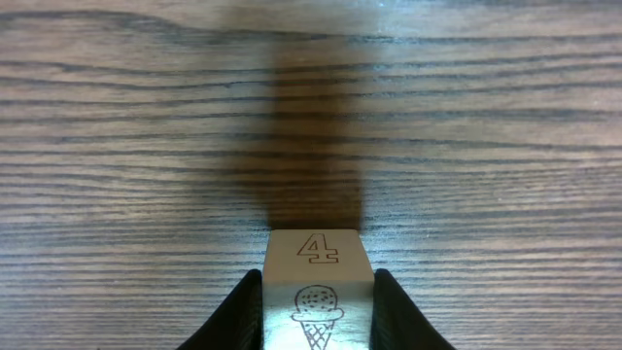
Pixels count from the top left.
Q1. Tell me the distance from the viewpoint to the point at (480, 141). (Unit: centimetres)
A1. Looks like 10.0 centimetres.

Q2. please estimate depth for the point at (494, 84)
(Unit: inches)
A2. Its depth is about 3.7 inches.

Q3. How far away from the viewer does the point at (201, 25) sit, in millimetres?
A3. It's 90 millimetres away.

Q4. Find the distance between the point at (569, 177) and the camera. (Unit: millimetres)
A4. Looks like 104 millimetres.

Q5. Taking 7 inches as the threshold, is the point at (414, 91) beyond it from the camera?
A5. No.

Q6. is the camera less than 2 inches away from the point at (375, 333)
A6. No.

